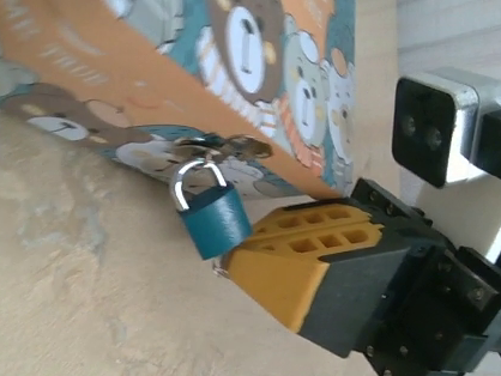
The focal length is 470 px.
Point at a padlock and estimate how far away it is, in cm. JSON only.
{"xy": [215, 217], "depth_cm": 18.2}
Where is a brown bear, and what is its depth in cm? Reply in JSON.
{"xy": [95, 123], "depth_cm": 16.1}
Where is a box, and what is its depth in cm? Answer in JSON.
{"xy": [127, 58], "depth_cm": 11.7}
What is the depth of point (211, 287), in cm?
26.0
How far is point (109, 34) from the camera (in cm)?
10.7
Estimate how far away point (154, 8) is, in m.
0.11
